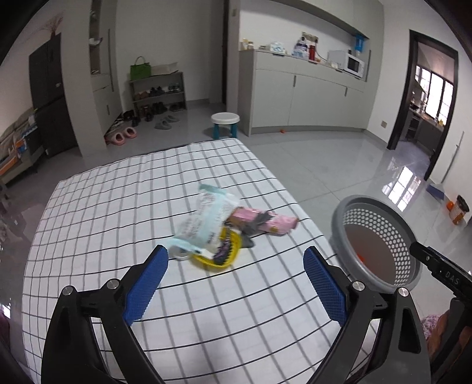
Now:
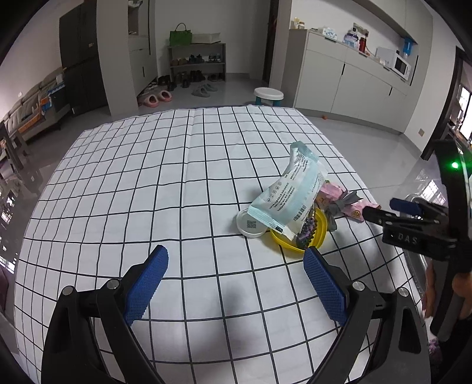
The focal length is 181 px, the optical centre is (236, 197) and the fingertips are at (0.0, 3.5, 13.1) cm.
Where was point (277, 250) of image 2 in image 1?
[202, 267]
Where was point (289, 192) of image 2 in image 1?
[199, 224]
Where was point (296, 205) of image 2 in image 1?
[206, 233]
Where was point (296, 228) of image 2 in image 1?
[213, 249]
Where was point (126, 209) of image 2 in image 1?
[98, 248]
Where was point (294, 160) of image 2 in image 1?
[201, 199]
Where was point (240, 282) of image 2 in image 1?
[176, 292]
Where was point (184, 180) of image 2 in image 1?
[136, 222]
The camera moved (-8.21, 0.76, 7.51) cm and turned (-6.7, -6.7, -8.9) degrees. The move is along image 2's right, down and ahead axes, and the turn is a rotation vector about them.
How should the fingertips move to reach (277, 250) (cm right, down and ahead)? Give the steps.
In image 1: (202, 267)
Lens distortion: too large to triangulate
Depth by eye ~ 20.1 cm
Right of the camera ~ 4.8 cm
Down from the camera ~ 6.1 cm
From the fingertips = (right, down, depth) - fingertips = (4.8, 6.1, 20.1) - (0.0, 3.5, 13.1) = (4.8, 2.6, 7.0) cm
Is that point where the fingertips would close? no
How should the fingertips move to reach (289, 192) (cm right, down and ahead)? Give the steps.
In image 1: (199, 224)
Lens distortion: small
Without the rotation = (199, 224) rotated by (6.7, 6.7, 8.9) degrees = (219, 198)
Disparity in x = 219 - 289 = -70 px
Pixels from centre = 219 - 236 = -17 px
Depth = (focal length * move right - pixels from centre * move ahead) / disparity = (181 * (-8.21) - (-17) * 7.51) / (-70) = (-1486.01 - (-127.67)) / (-70) = -1358.34 / (-70) = 19.4 cm
Right of the camera ~ 5.9 cm
Down from the camera ~ -0.6 cm
From the fingertips = (right, down, depth) - fingertips = (5.9, -0.6, 19.4) - (0.0, 3.5, 13.1) = (5.9, -4.1, 6.3) cm
Is that point where the fingertips would close? no
